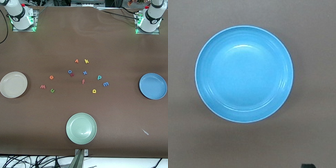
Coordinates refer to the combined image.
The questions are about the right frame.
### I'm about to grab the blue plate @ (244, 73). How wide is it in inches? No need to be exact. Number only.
8

